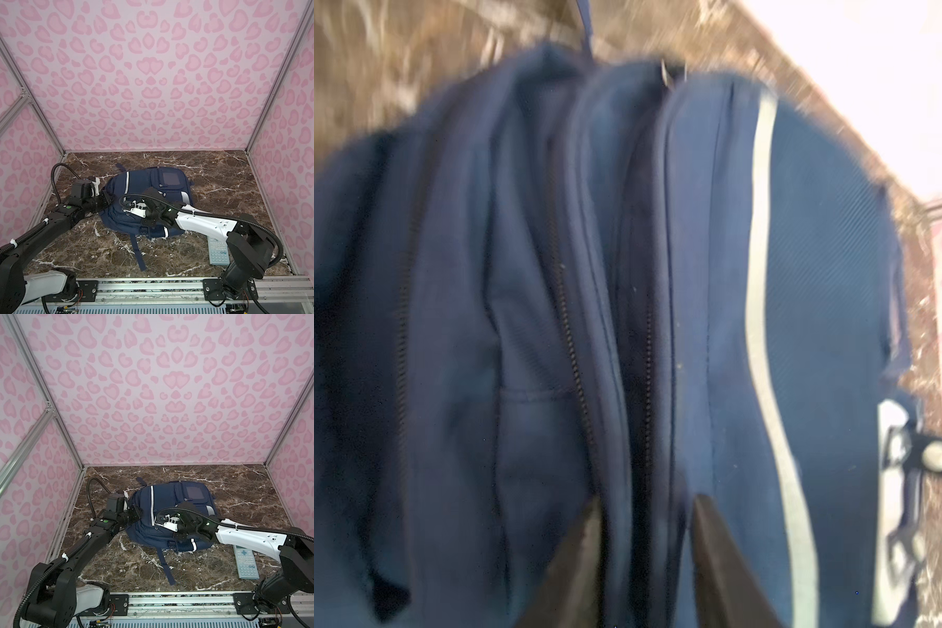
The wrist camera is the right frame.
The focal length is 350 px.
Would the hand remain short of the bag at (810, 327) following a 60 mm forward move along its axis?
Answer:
yes
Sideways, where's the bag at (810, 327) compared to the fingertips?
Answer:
0.074 m to the right
